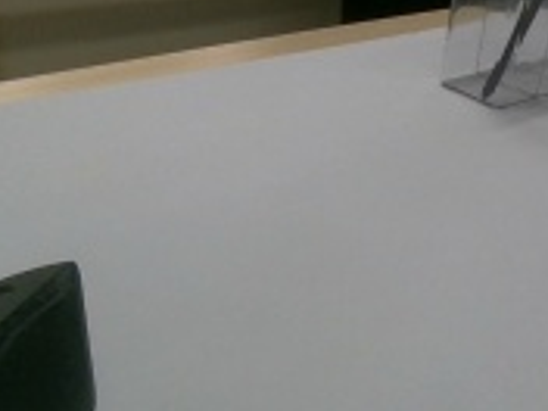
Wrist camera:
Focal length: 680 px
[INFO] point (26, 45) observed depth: 1546 mm
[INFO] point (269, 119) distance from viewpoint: 430 mm
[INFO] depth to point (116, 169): 369 mm
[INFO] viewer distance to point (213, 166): 374 mm
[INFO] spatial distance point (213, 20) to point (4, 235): 1503 mm
